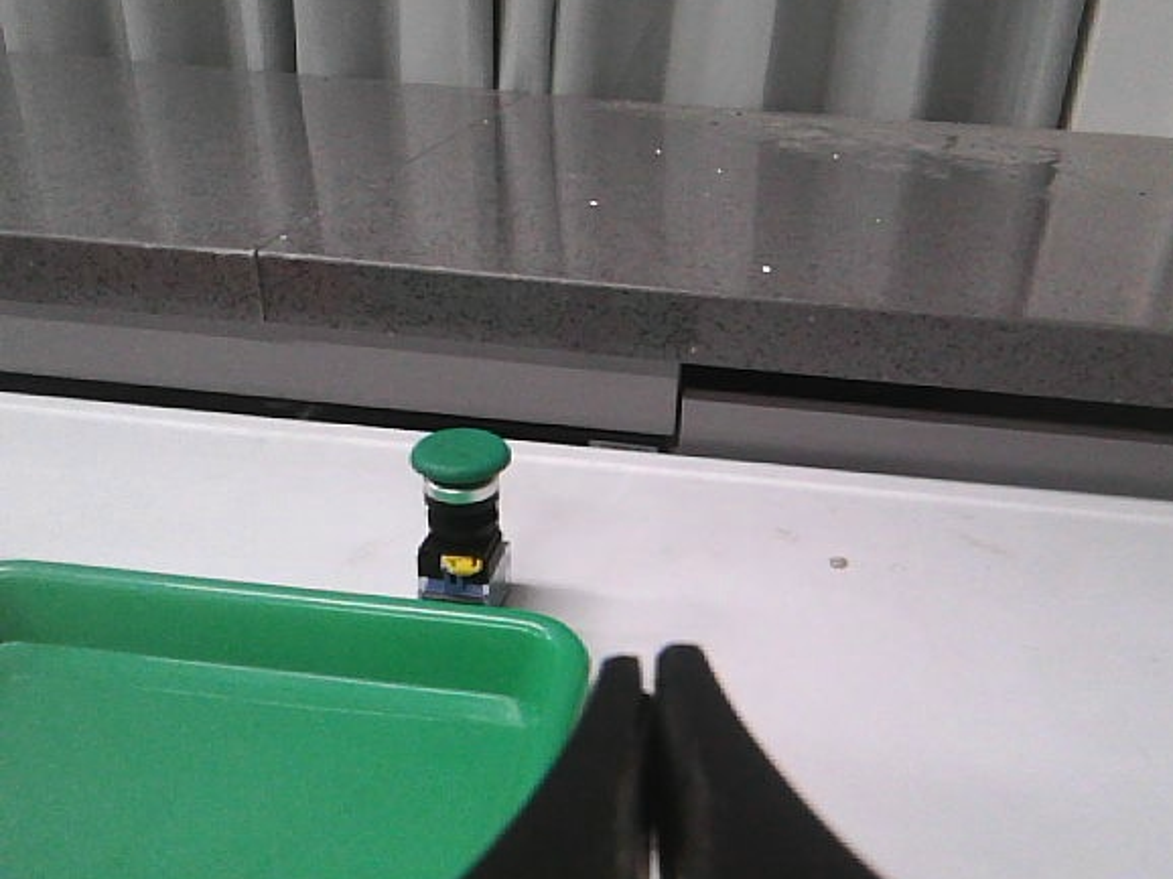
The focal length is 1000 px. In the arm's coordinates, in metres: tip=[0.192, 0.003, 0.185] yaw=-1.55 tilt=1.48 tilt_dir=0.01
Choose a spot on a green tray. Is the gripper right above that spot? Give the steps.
Green tray: at (250, 772)
Going straight down, the gripper lands: below the image
Error right in the image: about -0.125 m
Error up in the image: about 0.164 m
Image right, in the arm's axes = (cos(yaw), sin(yaw)) = (cos(-1.55), sin(-1.55)) = (0.021, -1.000)
Image up, in the arm's axes = (-sin(yaw), cos(yaw)) = (1.000, 0.021)
Move = error right * image right + error up * image up = -0.125 * (0.021, -1.000) + 0.164 * (1.000, 0.021) = (0.161, 0.128) m
Target = tip + move = (0.192, 0.003) + (0.161, 0.128) = (0.353, 0.131) m
Length of the move = sqrt(0.161^2 + 0.128^2) = 0.206 m
Lined up (within 0.02 m)? 0.206 >= 0.02, so no
